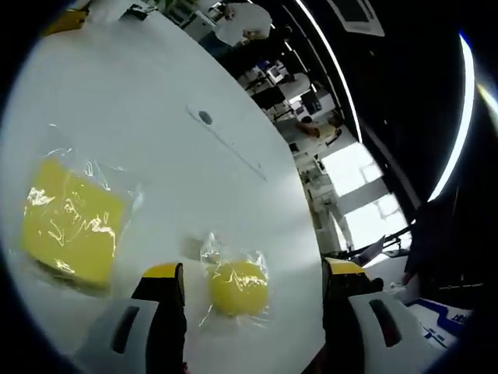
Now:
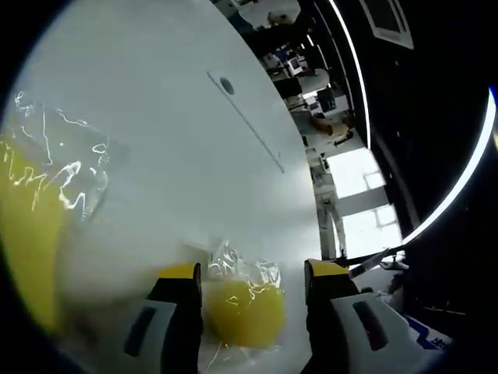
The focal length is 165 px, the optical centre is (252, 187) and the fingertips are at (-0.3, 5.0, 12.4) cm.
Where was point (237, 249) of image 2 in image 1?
[223, 239]
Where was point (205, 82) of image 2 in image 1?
[185, 118]
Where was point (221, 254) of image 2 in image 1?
[210, 244]
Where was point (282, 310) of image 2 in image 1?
[268, 287]
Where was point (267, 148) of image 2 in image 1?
[249, 163]
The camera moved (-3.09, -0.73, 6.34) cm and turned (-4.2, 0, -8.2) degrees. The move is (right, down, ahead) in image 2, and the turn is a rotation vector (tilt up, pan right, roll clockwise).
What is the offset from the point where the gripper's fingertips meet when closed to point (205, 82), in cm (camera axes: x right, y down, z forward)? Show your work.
In image 1: (185, 118)
Lens distortion: too large to triangulate
Estimated depth ≈ 19.9 cm
Right of the camera ≈ -6.9 cm
Down from the camera ≈ -15.2 cm
From the fingertips = (right, down, depth) - fingertips = (-6.9, -15.2, 19.9) - (-0.3, 5.0, 12.4) = (-6.6, -20.2, 7.5) cm
If I closed now, would that point be between the fingertips? no
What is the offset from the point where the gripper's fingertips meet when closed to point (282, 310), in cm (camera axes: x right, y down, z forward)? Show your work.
In image 1: (268, 287)
Lens distortion: too large to triangulate
Estimated depth ≈ 14.3 cm
Right of the camera ≈ 3.4 cm
Down from the camera ≈ 13.7 cm
From the fingertips = (right, down, depth) - fingertips = (3.4, 13.7, 14.3) - (-0.3, 5.0, 12.4) = (3.7, 8.7, 1.9) cm
If I closed now, would that point be between the fingertips? no
